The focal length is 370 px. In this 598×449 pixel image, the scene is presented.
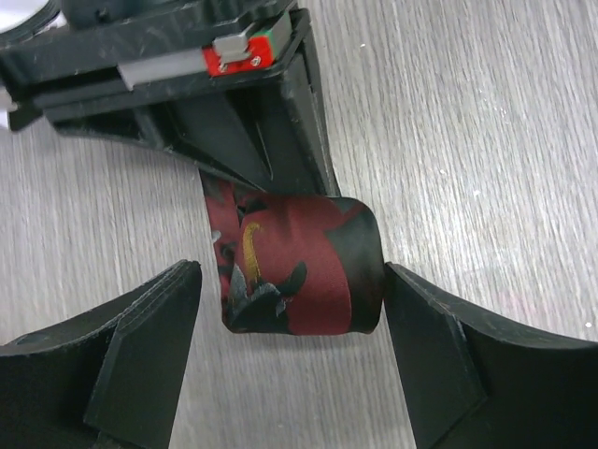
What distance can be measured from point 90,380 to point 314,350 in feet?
0.40

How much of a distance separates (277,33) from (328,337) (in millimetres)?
133

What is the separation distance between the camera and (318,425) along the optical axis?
0.17m

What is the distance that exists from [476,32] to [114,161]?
0.20 metres

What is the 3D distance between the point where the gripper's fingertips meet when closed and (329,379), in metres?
0.06

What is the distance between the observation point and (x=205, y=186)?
192 mm

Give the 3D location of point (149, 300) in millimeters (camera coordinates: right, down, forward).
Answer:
(-42, 21, 102)

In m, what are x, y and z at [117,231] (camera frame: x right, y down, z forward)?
(-0.100, 0.003, 0.200)

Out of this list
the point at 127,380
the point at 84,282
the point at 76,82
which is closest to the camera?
the point at 127,380

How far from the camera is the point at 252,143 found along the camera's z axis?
0.458ft

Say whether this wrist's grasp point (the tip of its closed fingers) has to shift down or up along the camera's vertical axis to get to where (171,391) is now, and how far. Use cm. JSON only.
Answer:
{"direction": "down", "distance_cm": 3.4}

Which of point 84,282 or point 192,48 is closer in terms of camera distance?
point 192,48

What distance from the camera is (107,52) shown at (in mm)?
105

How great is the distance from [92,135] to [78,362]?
0.10 meters

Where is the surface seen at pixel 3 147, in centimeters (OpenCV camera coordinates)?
(-17.5, -4.7, 21.4)

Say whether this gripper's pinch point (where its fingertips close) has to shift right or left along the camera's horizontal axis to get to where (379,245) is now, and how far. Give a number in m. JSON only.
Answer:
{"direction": "right", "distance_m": 0.033}

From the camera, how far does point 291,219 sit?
0.444 ft

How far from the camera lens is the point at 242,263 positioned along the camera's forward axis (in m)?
0.14

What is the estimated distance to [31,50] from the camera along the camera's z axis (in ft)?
0.36

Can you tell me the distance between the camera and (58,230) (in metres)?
0.20

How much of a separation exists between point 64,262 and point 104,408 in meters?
0.16

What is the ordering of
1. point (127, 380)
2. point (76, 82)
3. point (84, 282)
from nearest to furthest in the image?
point (127, 380)
point (76, 82)
point (84, 282)

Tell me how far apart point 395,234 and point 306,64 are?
0.09m

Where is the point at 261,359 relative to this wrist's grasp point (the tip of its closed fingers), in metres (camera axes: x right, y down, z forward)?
(-0.016, 0.048, 0.032)

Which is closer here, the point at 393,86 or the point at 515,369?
the point at 515,369

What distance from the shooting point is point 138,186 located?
7.86 inches
